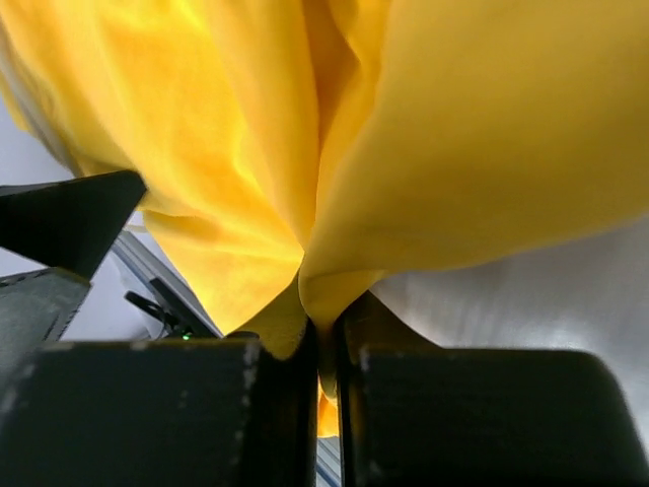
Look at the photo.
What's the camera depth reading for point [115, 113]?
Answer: 0.195 m
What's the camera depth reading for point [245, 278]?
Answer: 0.189 m
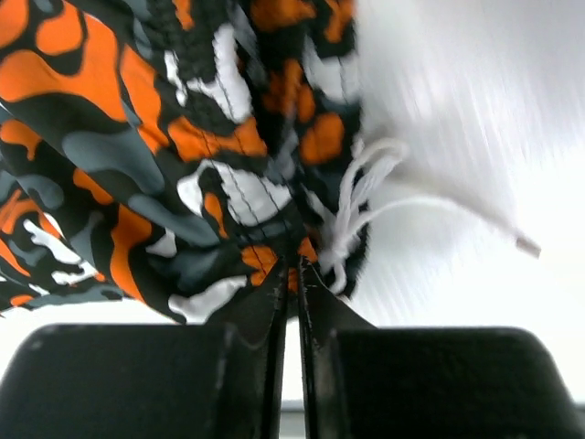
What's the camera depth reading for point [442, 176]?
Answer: 0.144 m
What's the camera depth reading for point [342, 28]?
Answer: 0.129 m
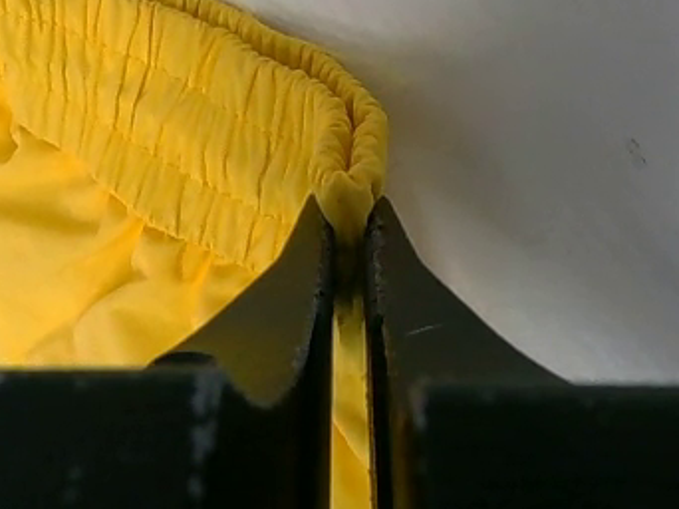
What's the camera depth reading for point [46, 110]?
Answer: 0.203 m
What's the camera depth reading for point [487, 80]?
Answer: 0.141 m
